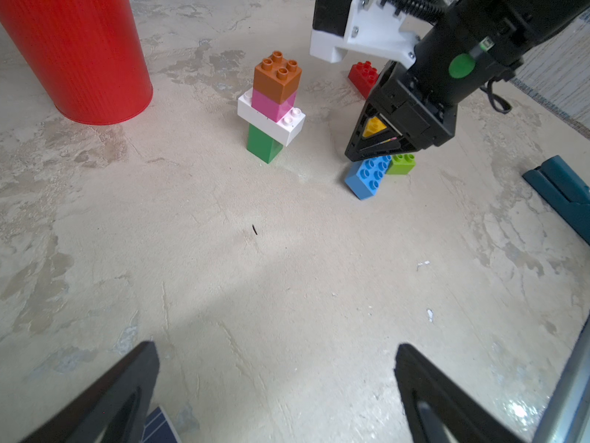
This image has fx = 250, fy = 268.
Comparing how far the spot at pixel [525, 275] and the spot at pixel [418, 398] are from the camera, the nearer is the spot at pixel [418, 398].
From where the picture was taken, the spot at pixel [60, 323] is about 17.8 cm away.
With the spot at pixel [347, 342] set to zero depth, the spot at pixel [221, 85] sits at 11.1 cm.
